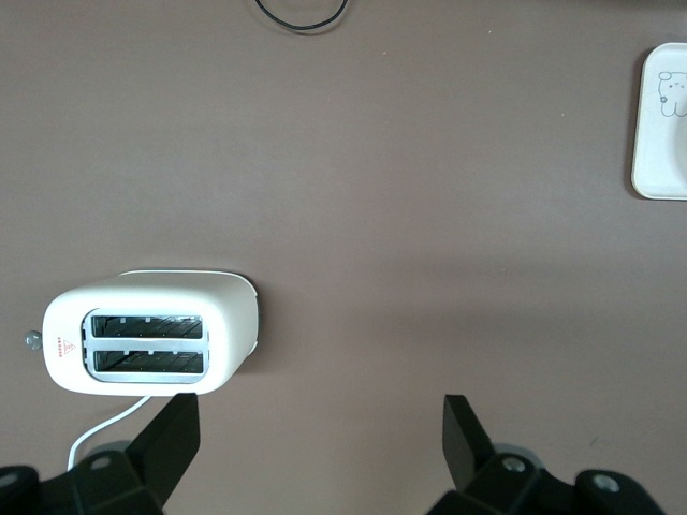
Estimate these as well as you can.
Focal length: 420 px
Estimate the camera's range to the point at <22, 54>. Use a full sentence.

The photo places the point at <22, 54> at a depth of 60.1 centimeters.

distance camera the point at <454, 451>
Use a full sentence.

From where the picture was taken, the point at <454, 451> is about 13.8 centimeters away.

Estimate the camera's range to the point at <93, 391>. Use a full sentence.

The z-distance from the camera to the point at <93, 391> is 48.7 centimeters.

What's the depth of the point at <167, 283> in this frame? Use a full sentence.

The z-distance from the camera to the point at <167, 283> is 53.4 centimeters.

